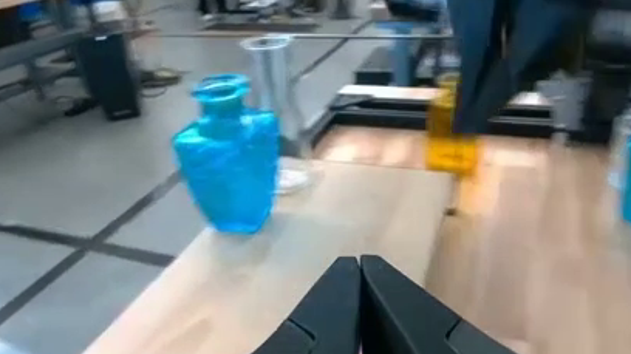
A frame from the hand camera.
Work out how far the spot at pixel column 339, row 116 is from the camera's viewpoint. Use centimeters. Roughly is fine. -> 75 centimeters
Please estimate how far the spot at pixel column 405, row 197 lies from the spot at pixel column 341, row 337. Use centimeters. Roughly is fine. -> 41 centimeters
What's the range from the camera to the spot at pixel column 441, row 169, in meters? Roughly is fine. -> 0.60 meters
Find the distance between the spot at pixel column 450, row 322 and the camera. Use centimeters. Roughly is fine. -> 7 centimeters
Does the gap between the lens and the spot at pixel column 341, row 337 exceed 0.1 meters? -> No
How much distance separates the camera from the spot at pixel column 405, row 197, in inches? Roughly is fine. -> 18 inches
